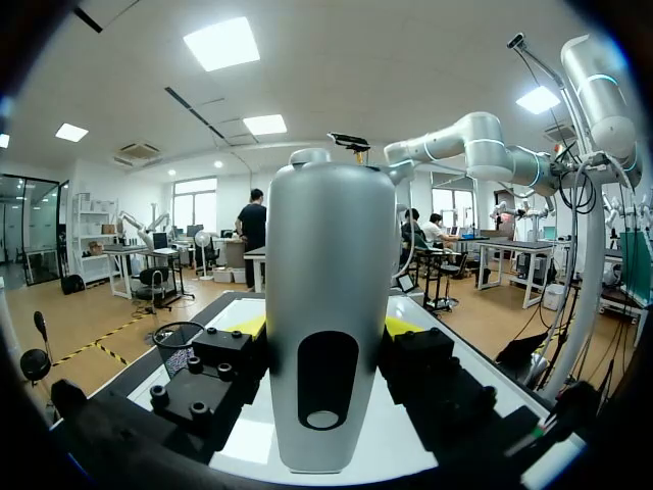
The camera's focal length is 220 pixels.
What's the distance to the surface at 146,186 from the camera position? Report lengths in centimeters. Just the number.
440.2

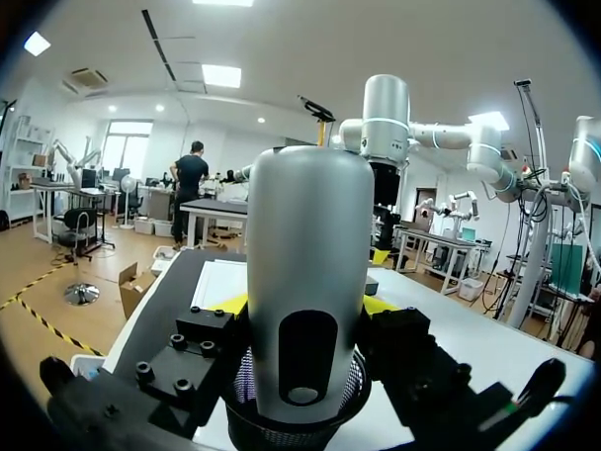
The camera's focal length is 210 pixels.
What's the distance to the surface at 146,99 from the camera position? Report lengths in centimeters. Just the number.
271.5

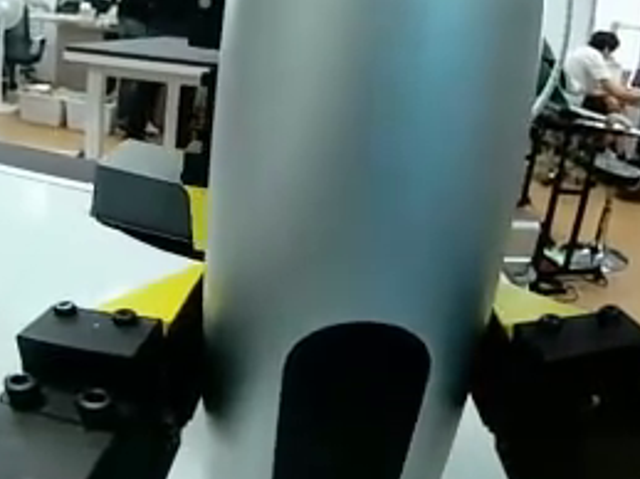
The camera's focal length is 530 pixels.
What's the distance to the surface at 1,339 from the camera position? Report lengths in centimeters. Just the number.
24.0

